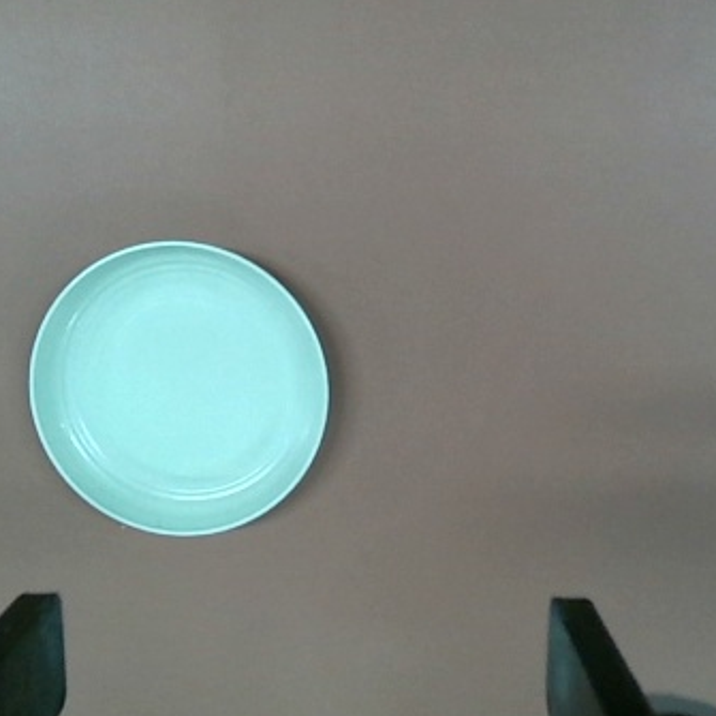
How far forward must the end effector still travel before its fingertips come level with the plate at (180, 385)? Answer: about 40.0 centimetres
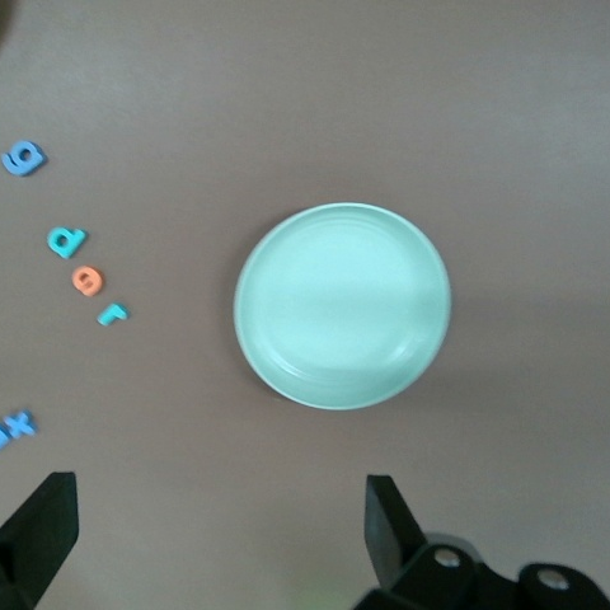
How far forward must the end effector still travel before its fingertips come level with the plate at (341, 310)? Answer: about 31.7 centimetres
